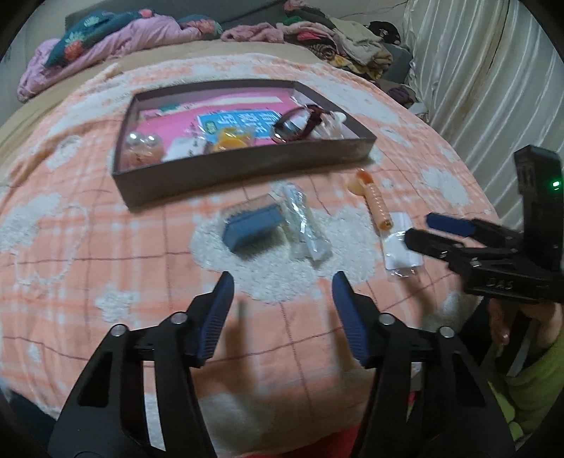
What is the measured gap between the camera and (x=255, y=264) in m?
0.162

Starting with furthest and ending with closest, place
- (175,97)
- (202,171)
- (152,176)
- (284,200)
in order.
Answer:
1. (175,97)
2. (284,200)
3. (202,171)
4. (152,176)

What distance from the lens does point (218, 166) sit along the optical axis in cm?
17.9

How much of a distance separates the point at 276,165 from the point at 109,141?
235 millimetres

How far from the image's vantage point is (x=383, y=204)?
20.9 centimetres

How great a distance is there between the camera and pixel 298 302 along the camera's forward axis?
0.495 feet

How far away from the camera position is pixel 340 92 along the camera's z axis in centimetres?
49.2

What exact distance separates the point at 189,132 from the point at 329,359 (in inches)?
11.20

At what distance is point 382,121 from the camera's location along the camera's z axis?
1.321 feet

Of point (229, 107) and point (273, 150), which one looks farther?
point (229, 107)

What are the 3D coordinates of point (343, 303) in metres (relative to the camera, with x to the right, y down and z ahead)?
(0.031, 0.039, 0.100)

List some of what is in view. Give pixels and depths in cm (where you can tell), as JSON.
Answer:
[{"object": "pale curtain", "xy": [486, 88]}, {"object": "small blue box", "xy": [252, 224], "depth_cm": 15.4}, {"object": "clear packet", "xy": [307, 226]}, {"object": "white card", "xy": [400, 247]}, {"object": "orange spiral clip", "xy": [377, 204], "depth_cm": 21.0}, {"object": "shallow brown tray", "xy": [247, 166], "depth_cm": 19.5}]

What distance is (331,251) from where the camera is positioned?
0.185 meters

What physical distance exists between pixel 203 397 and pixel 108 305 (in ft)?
0.308

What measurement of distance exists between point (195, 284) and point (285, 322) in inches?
2.71

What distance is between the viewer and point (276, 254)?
0.171 m

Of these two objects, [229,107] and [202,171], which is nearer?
[202,171]

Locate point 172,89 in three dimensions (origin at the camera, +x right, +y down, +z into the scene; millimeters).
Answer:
(-178, -220, 270)
